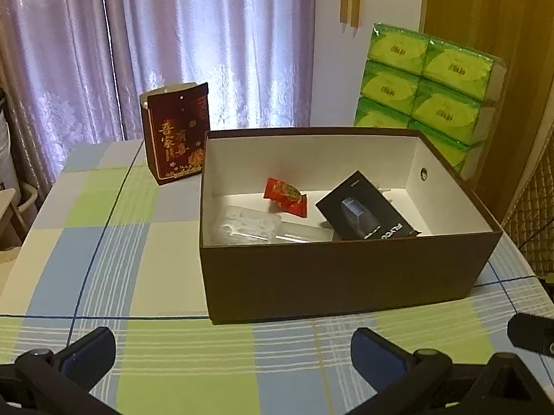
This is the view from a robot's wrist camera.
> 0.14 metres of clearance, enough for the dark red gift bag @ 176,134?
Yep
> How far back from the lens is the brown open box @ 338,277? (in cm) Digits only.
35.9
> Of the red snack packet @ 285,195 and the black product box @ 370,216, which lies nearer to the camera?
black product box
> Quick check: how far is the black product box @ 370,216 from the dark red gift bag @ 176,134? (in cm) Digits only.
31.9
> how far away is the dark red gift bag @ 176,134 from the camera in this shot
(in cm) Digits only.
55.0
